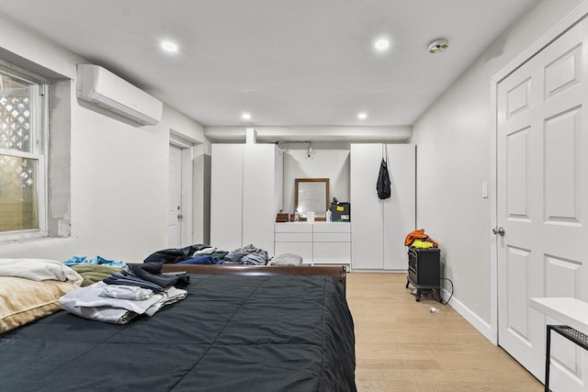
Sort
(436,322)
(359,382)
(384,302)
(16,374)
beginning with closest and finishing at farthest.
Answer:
(16,374) → (359,382) → (436,322) → (384,302)

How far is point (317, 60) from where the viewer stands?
2.61 metres

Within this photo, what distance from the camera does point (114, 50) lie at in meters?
2.46

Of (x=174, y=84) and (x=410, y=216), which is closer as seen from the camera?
(x=174, y=84)

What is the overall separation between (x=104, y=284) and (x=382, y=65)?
273cm

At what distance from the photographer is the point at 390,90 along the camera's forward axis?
3307 millimetres

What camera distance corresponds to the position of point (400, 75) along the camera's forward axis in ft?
9.62

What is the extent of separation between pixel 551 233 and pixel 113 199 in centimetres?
352

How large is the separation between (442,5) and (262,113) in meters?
2.72

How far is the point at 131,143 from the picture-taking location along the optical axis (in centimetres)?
313

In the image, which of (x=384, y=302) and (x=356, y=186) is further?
(x=356, y=186)

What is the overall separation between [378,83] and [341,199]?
2546 millimetres

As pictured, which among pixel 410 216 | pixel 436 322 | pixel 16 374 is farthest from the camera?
pixel 410 216

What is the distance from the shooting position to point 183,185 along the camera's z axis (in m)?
4.79

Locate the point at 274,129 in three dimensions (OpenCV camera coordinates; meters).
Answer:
(-0.33, -1.11, 4.85)

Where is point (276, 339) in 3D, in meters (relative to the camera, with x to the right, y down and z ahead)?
(-0.06, 0.47, 0.94)

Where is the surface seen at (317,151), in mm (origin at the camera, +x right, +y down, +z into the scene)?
(435, -819, 5355)

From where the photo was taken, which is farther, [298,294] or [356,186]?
[356,186]

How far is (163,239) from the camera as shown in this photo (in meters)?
3.67

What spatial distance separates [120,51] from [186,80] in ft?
2.25

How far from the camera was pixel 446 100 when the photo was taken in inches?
132

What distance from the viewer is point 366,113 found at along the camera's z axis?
412cm

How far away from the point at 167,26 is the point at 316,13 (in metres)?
1.09
